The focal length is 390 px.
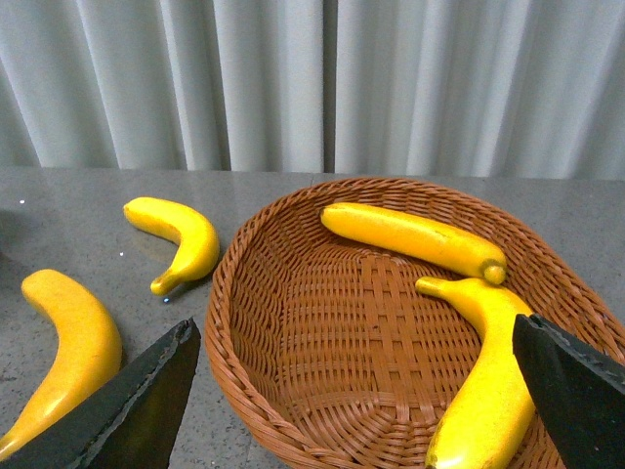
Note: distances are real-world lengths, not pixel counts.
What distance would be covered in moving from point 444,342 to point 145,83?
0.566 m

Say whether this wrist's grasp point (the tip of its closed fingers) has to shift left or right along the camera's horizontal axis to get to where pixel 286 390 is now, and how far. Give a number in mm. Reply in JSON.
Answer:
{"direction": "left", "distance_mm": 25}

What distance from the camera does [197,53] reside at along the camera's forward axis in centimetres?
56.7

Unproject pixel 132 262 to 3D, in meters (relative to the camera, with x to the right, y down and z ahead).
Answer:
(-0.188, 0.024, 0.402)

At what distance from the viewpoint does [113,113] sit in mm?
597

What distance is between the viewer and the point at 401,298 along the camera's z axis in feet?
1.102

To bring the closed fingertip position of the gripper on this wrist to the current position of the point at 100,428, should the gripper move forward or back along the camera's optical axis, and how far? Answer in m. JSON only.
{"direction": "back", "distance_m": 0.037}

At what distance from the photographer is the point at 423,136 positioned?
600 mm

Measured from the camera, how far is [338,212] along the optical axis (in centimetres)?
38.5

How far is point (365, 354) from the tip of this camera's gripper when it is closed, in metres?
0.194

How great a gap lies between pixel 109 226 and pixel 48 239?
0.216ft

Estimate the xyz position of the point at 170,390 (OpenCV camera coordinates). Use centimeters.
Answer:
(-3.0, 3.1, 8.0)

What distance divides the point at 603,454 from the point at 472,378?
157mm

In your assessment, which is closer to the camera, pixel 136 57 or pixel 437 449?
pixel 437 449

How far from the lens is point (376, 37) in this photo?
0.544 meters

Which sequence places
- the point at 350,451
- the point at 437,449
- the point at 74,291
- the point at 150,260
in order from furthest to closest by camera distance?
the point at 150,260 > the point at 74,291 > the point at 350,451 > the point at 437,449

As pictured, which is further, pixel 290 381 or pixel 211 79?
pixel 211 79

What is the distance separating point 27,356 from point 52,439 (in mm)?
298

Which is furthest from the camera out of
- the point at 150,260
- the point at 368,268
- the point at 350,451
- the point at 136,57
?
the point at 136,57

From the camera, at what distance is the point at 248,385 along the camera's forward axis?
0.185 metres

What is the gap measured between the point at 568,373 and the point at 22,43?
0.750 metres

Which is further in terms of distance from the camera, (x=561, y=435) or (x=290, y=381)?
(x=290, y=381)

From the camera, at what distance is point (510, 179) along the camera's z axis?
60.6cm

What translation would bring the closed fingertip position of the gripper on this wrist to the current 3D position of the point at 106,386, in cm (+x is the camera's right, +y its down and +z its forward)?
(-4.7, 0.6, -2.6)

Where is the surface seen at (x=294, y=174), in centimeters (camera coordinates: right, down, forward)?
(-3.0, -10.4, 62.3)

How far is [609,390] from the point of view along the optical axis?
0.231 ft

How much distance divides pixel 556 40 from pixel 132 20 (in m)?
0.599
